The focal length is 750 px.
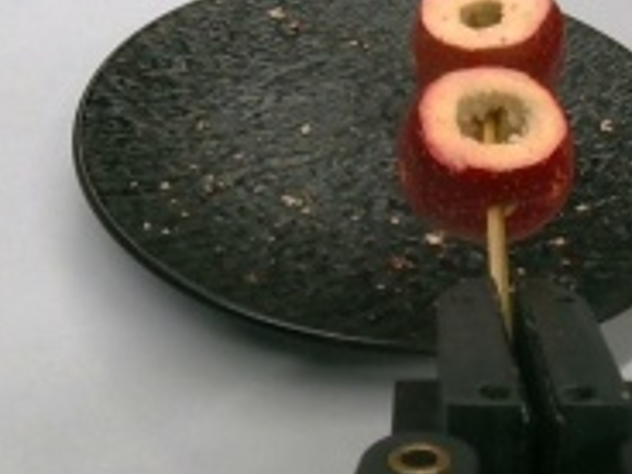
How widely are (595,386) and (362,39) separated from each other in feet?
0.83

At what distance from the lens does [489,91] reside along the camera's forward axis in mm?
107

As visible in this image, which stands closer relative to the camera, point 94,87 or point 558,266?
point 558,266

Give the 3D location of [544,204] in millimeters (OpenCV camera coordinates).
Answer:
(33, -5, 103)

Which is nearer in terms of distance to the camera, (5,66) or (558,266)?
(558,266)

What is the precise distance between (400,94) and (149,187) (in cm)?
10.6

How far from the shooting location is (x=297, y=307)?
0.633 feet

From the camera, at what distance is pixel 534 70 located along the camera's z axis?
0.14 metres

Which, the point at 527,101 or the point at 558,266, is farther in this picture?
the point at 558,266

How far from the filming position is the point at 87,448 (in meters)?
0.19

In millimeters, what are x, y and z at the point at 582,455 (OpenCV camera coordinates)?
(27, 22, 71)

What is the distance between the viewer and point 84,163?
22.9cm

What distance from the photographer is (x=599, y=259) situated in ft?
0.69

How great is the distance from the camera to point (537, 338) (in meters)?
0.09

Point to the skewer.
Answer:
[496,255]

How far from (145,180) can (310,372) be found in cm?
7.8

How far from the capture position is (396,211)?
0.24m

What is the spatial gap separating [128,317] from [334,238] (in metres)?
0.06
